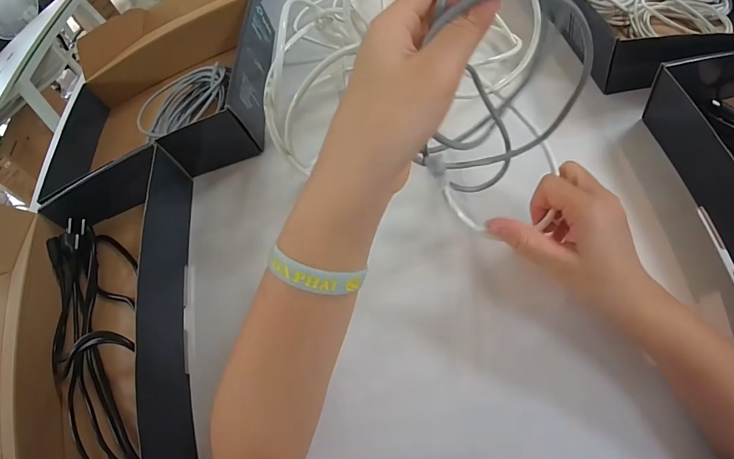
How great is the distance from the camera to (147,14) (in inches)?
27.03

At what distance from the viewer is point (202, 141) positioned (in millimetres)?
472

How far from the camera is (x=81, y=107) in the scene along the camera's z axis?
0.526 meters

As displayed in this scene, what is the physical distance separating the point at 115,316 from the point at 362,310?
281mm

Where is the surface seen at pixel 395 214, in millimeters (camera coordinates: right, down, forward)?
(25, -13, 365)

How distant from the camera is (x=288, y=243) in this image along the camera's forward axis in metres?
0.194

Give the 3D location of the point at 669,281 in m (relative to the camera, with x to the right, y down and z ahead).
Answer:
(0.250, 0.040, 0.277)

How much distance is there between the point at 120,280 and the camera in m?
0.407

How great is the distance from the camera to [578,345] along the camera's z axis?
0.278 m

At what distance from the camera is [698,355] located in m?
0.198

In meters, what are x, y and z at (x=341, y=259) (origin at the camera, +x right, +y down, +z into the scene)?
(-0.012, 0.014, 0.196)

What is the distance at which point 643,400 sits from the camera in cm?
24.1

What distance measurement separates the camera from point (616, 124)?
35.3 cm
